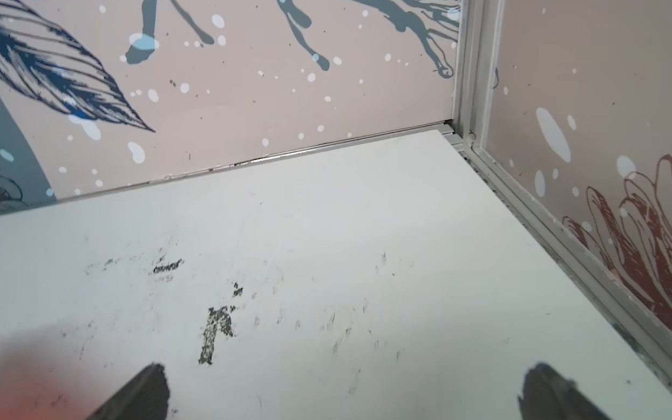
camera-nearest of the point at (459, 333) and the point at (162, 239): point at (459, 333)
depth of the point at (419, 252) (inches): 13.0
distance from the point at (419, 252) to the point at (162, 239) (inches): 10.0
